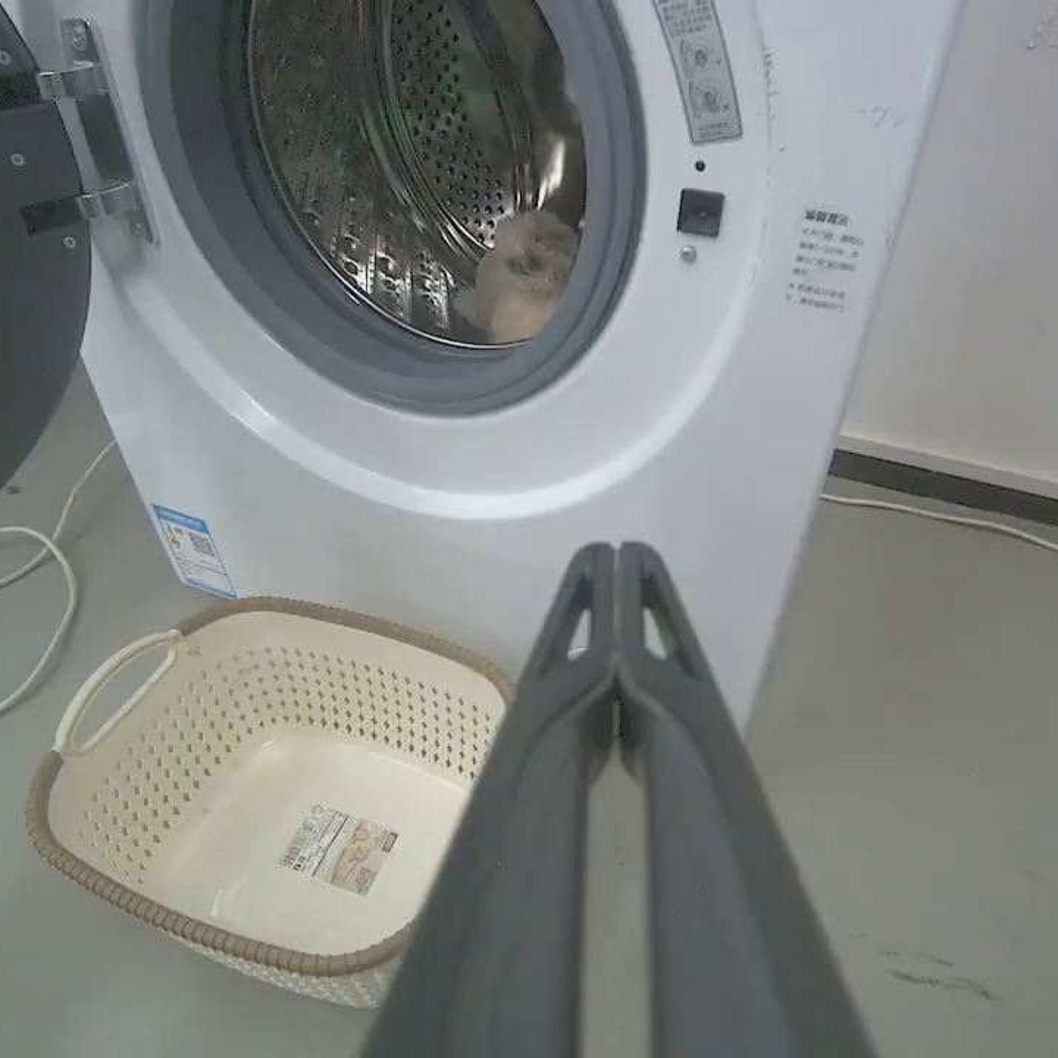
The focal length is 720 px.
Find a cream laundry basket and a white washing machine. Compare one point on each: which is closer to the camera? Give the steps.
Cream laundry basket: at (246, 813), depth ≈ 60.1 cm
White washing machine: at (443, 428), depth ≈ 52.5 cm
Comparison: 52.5 < 60.1
Answer: white washing machine
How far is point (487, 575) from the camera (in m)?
0.575
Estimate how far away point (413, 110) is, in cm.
76.7
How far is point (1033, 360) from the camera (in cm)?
83.7
